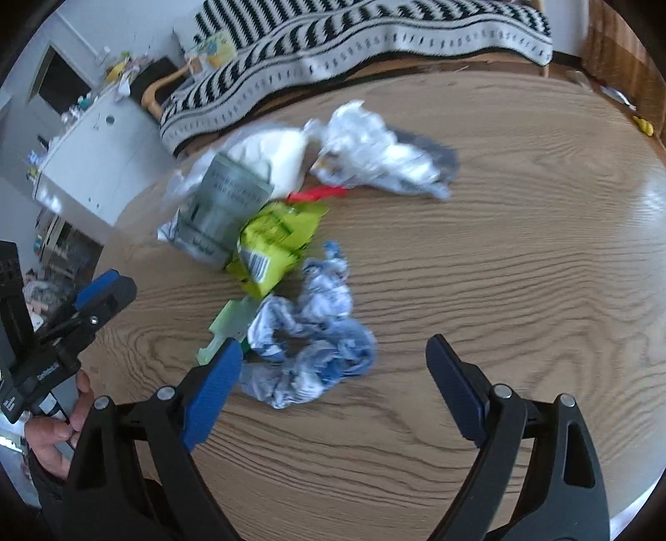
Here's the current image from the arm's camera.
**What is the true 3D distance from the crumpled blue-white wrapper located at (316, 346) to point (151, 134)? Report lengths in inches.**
71.7in.

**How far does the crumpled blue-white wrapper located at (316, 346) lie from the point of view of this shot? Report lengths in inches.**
5.4in.

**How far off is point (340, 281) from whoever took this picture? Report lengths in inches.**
6.1in.

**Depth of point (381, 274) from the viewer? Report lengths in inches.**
6.9in.

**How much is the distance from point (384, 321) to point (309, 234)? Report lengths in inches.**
3.1in.

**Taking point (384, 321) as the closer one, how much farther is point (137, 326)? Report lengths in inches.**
4.3in.

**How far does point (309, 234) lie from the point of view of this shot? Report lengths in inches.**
7.0in.

